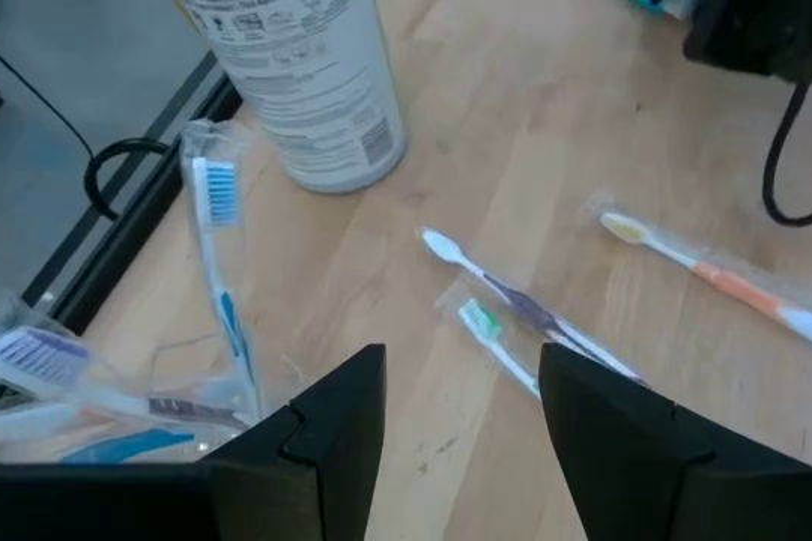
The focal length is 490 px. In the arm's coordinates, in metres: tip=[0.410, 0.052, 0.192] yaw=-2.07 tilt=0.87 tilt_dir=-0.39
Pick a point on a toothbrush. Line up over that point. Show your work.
Toothbrush: at (811, 325)
Spot straight below the gripper: (478, 473)
Offset right in the picture ≈ 0.196 m
Offset up in the picture ≈ 0.075 m
Picture right, in the arm's axes = (cos(yaw), sin(yaw)) = (cos(-2.07), sin(-2.07)) = (-0.479, -0.878)
Picture up, in the arm's axes = (-sin(yaw), cos(yaw)) = (0.878, -0.479)
Move = offset right × picture right + offset up × picture up = 0.196 × (-0.479, -0.878) + 0.075 × (0.878, -0.479) = (-0.028, -0.208) m
Goal = tip + move = (0.410, 0.052) + (-0.028, -0.208) = (0.382, -0.156) m
Length of the move = √((-0.028)² + (-0.208)²) = 0.210 m
Lined up to begin with (within 0.02 m)? 0.210 ≥ 0.02, so no
